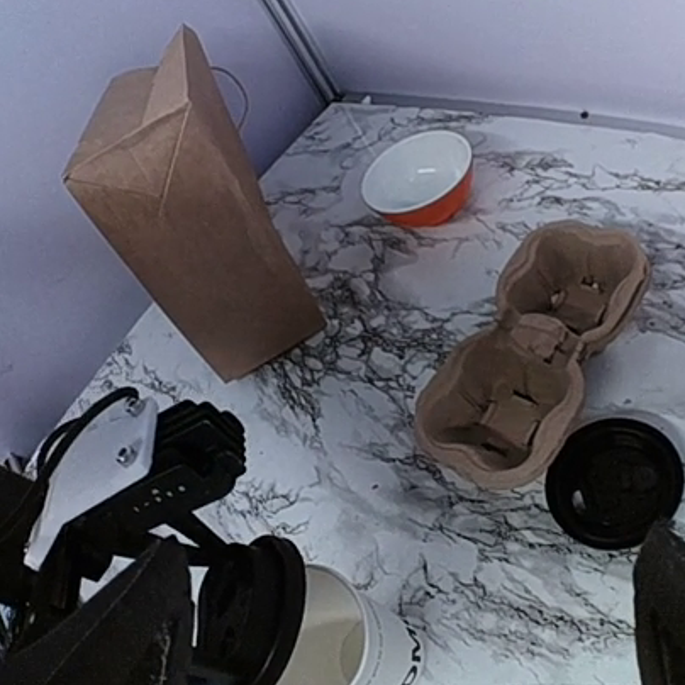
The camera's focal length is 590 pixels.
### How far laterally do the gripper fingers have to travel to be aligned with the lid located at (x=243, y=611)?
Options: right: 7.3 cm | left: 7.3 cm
left: 7.3 cm

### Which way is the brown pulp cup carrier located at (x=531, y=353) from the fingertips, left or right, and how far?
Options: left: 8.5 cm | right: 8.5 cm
right: 8.5 cm

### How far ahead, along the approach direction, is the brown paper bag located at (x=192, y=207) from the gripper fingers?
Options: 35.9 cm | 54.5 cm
35.9 cm

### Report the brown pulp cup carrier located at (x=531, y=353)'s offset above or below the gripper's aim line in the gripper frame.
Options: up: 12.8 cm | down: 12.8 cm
down: 12.8 cm

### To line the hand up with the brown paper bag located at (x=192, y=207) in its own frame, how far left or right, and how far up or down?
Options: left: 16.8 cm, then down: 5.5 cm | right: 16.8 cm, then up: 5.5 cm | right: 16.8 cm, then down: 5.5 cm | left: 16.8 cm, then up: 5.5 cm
left: 16.8 cm, then down: 5.5 cm

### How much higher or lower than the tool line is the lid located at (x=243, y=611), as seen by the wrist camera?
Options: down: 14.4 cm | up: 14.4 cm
down: 14.4 cm

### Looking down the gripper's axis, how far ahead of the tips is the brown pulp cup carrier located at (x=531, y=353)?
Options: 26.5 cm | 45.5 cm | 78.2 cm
26.5 cm

